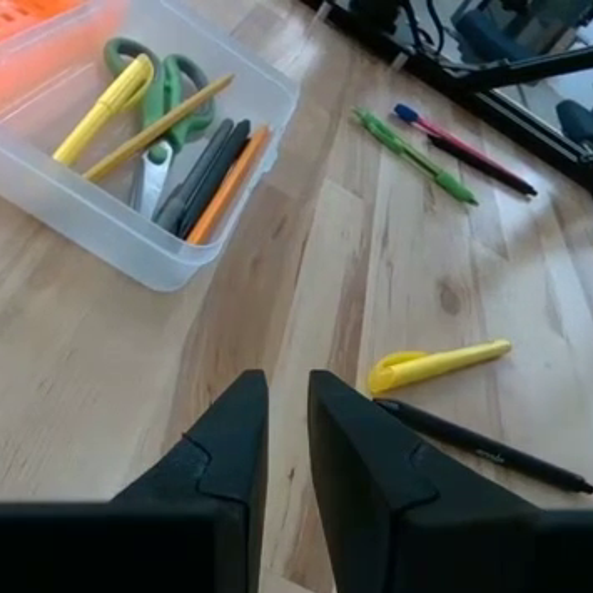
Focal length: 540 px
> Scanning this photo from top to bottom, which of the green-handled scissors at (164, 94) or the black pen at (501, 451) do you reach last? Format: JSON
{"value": "the black pen"}
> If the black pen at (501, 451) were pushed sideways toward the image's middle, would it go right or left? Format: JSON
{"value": "left"}
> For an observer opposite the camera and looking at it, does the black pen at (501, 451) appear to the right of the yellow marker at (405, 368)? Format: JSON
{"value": "no"}
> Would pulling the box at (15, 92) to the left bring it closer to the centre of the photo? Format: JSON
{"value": "no"}
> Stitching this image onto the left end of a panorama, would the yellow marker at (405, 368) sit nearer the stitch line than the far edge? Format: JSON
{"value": "yes"}
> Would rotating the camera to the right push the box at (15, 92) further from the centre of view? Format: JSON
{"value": "yes"}
